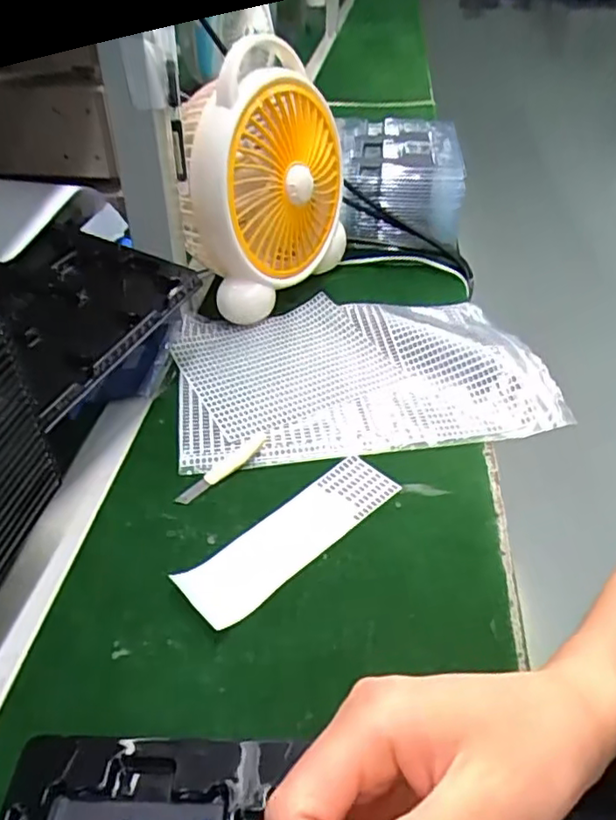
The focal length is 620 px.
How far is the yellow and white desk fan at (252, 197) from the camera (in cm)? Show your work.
Edge pixels: (250, 34), (263, 321)
True size across the view ≈ 29.9 cm
Size in the image = √((263 - 250)² + (321 - 34)²) = 287 px
Depth = focal length × true size / size in the image = 620 × 29.9 / 287 = 64.6 cm
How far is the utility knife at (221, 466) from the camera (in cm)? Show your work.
Edge pixels: (176, 503), (266, 437)
True size across the view ≈ 8.9 cm
Size in the image = √((266 - 176)² + (503 - 437)²) = 112 px
Depth = focal length × true size / size in the image = 620 × 8.9 / 112 = 49.3 cm
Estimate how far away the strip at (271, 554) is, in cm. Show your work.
Edge pixels: (193, 607), (388, 478)
True size across the view ≈ 17.1 cm
Size in the image = √((388 - 193)² + (607 - 478)²) = 234 px
Depth = focal length × true size / size in the image = 620 × 17.1 / 234 = 45.3 cm
